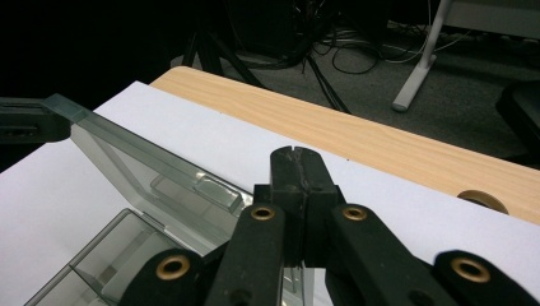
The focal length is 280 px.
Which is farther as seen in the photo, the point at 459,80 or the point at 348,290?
the point at 459,80

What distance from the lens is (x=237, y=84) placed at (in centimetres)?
49.5

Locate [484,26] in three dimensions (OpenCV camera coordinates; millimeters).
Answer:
(942, -555, 1197)

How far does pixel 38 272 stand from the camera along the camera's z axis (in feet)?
0.920

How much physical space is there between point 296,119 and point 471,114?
1201 millimetres

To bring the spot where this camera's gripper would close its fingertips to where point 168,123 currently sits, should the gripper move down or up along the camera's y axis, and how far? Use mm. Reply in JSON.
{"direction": "up", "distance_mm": 54}

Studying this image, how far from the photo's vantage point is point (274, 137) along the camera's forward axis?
37.2 centimetres

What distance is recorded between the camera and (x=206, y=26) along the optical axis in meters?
1.372

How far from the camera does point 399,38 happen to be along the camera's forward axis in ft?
5.545

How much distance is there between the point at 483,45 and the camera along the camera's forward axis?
1.567 m

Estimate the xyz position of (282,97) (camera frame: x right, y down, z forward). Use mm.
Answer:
(22, -92, 459)

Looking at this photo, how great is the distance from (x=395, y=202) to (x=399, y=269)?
26.1cm

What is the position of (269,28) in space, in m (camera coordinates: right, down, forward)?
(0.003, -0.657, 1.455)

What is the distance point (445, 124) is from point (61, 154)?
1363 mm

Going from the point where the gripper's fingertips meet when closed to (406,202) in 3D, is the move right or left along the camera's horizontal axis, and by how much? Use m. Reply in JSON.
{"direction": "right", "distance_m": 0.135}

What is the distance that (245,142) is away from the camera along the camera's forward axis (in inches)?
14.63

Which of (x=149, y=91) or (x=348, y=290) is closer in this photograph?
(x=348, y=290)

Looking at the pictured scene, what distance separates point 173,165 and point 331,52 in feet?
5.548

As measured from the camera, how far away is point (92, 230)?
1.007 feet

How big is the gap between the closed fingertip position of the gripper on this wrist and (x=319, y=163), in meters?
0.021

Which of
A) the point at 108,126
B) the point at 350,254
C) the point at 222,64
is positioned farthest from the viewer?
the point at 222,64

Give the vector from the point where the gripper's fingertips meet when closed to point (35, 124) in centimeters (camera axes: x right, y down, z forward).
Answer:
(-16.4, -2.7, 6.9)

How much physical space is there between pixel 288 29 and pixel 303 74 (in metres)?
0.252

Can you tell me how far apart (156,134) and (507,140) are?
1351 mm

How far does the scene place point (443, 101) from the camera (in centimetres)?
130.5

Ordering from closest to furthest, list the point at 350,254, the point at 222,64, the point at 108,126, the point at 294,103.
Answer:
the point at 350,254, the point at 108,126, the point at 294,103, the point at 222,64

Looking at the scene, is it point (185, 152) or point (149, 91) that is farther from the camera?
point (149, 91)
